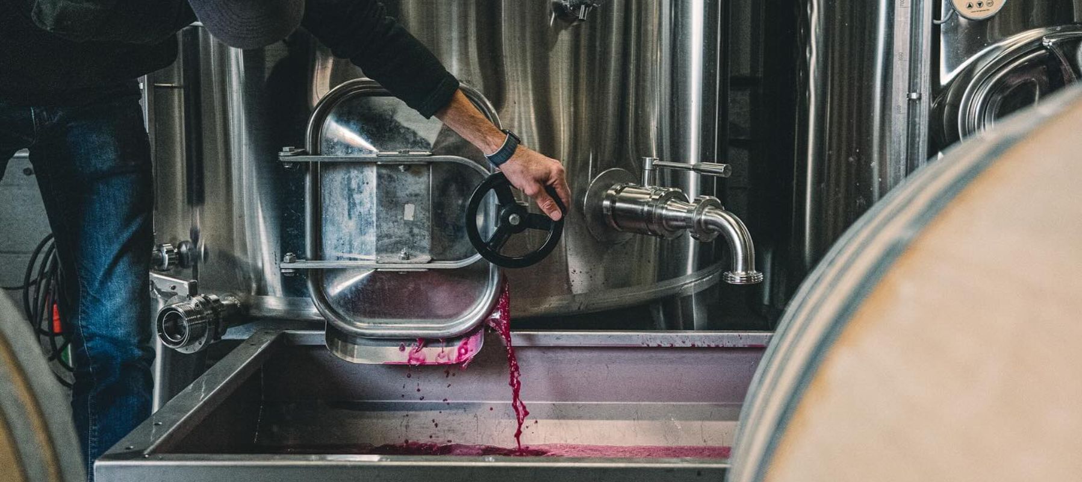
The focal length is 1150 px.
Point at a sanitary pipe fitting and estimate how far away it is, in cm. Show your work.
Position in the image: (681, 219)
Edges: (606, 191), (754, 252)
Span in pixels = sqrt((754 - 606)^2 + (252 - 191)^2) = 160 px
Real span ≈ 29.4 cm
Distance = focal length * real span / span in pixels = 1150 * 29.4 / 160 = 211.3 cm
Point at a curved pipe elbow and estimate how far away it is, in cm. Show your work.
Position in the image: (735, 243)
Edges: (711, 206), (754, 283)
Span in pixels = sqrt((754 - 711)^2 + (283 - 206)^2) = 88 px
Real span ≈ 15.0 cm
Distance = focal length * real span / span in pixels = 1150 * 15.0 / 88 = 196.0 cm
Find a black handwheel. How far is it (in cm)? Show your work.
Position in the image: (511, 223)
Edges: (469, 202), (555, 247)
Span in pixels = sqrt((555 - 469)^2 + (247 - 202)^2) = 97 px
Real span ≈ 16.9 cm
Distance = focal length * real span / span in pixels = 1150 * 16.9 / 97 = 200.4 cm
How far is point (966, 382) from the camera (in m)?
0.781
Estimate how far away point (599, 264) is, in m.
2.226
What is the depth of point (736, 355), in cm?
201.4
